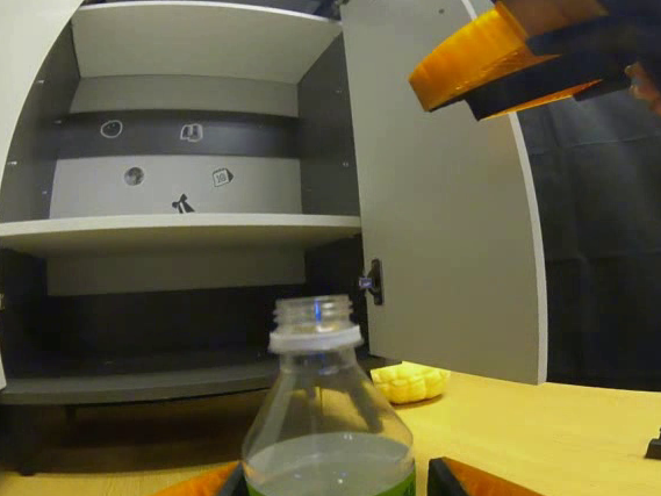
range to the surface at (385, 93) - 17.6in.
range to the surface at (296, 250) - 27.0in.
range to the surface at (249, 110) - 29.2in.
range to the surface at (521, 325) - 10.1in.
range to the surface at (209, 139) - 27.4in.
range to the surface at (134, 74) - 25.4in.
